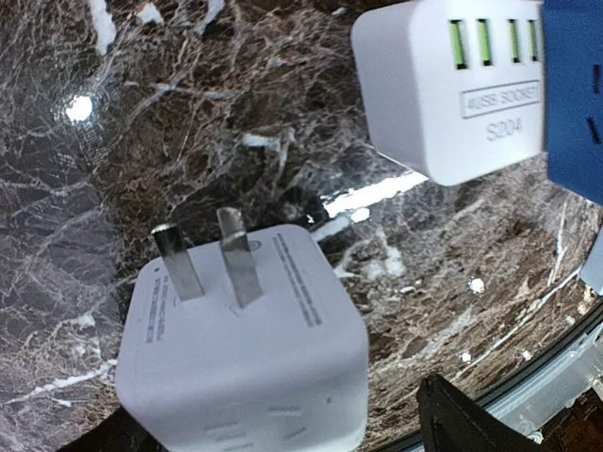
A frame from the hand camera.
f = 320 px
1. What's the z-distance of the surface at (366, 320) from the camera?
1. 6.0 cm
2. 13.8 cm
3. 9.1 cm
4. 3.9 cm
2
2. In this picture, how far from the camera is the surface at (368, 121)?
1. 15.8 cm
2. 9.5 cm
2
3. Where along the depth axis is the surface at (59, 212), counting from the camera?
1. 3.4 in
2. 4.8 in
1
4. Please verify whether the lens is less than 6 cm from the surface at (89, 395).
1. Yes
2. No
2
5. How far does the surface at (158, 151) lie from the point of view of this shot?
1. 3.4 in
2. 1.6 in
1
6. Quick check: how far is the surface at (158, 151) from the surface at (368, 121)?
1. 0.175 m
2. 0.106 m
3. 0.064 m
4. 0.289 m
3
